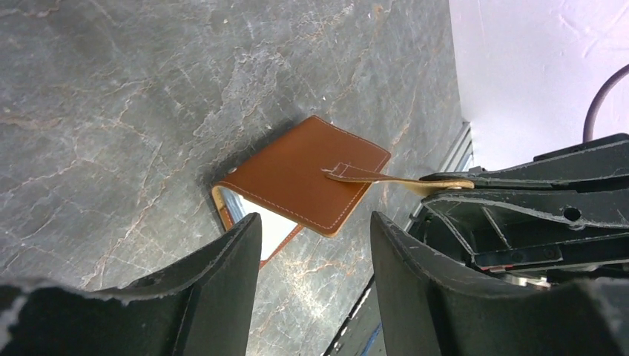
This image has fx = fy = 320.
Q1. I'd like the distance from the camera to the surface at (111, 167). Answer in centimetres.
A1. 16.0

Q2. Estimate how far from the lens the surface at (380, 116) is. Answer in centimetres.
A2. 37.0

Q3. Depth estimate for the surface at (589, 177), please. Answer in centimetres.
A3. 17.8

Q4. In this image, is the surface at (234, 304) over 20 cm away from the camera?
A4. no

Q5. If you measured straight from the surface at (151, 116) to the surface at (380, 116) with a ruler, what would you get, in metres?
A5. 0.257

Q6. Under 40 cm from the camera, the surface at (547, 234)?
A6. yes

